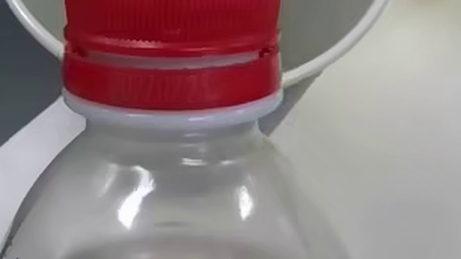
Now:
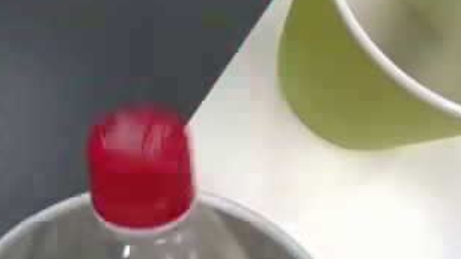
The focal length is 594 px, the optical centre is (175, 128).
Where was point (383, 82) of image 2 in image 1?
out of view
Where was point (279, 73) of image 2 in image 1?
out of view
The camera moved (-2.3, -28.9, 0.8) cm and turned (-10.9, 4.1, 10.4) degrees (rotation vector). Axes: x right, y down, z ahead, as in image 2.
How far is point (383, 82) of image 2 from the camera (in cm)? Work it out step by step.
Same point in image 1: out of view, so can't triangulate
Depth ≈ 31.5 cm
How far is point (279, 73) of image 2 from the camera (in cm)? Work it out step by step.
Same point in image 1: out of view, so can't triangulate
Depth ≈ 52.7 cm
